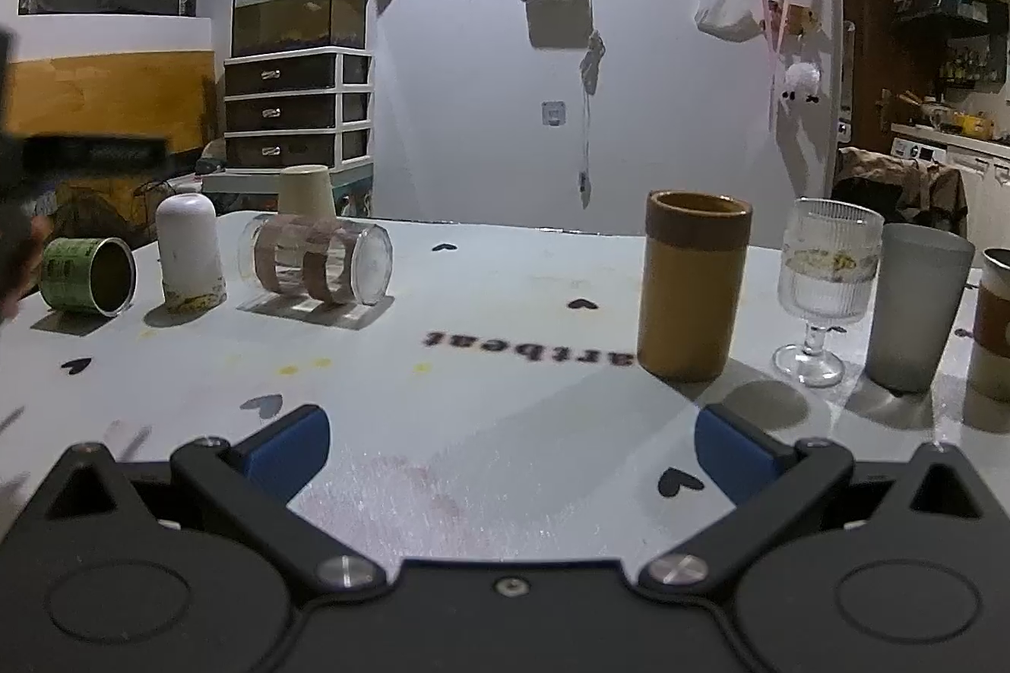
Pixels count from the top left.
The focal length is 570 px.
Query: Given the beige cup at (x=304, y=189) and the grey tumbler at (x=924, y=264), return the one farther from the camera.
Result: Probably the beige cup.
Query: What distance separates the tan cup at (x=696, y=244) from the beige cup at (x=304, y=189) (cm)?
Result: Roughly 41.5 cm in a straight line.
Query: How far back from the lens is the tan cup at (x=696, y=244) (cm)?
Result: Looks like 34.0 cm.
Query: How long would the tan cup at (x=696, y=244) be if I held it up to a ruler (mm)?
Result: It measures roughly 132 mm.
